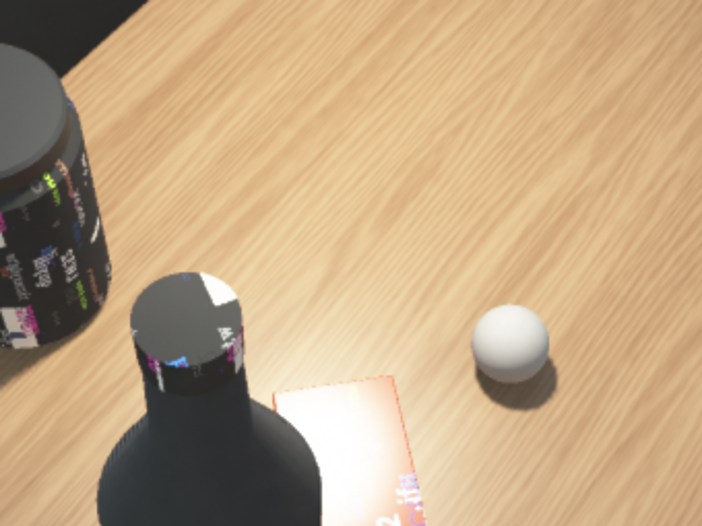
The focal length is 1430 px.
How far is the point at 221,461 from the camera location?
1.439 ft

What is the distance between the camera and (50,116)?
2.095ft

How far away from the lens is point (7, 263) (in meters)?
0.666

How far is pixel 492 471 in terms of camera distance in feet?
2.304

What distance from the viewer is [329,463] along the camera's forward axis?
0.671m

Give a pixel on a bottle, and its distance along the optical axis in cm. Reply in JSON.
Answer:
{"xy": [213, 524], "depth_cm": 45.3}

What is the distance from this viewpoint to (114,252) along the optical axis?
768 millimetres

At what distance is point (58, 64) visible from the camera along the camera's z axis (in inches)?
46.02

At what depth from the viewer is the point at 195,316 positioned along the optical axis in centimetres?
39.6
